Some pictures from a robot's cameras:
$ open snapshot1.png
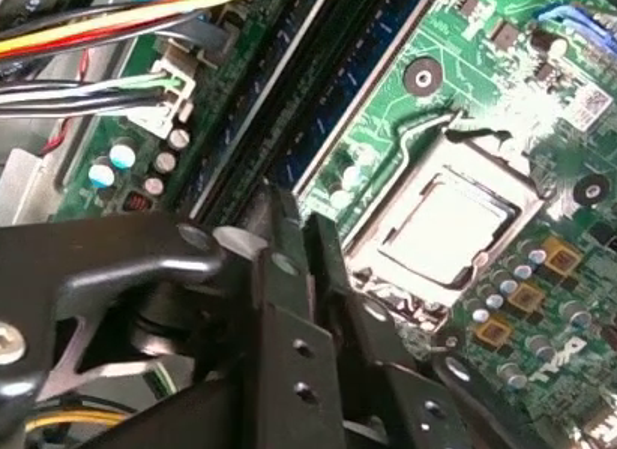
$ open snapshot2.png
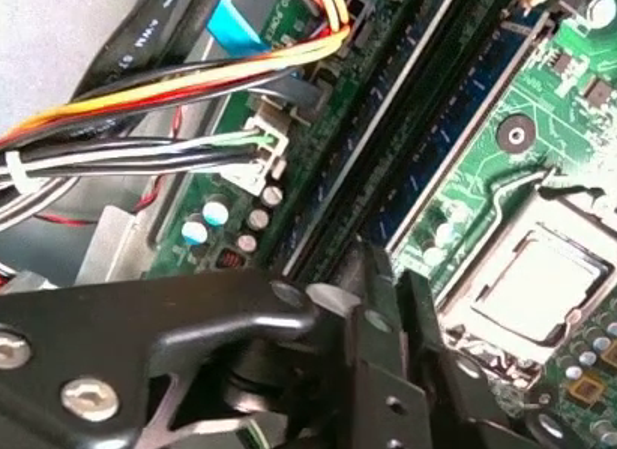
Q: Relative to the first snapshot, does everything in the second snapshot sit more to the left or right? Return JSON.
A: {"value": "right"}
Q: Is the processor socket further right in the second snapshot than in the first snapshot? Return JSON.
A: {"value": "yes"}
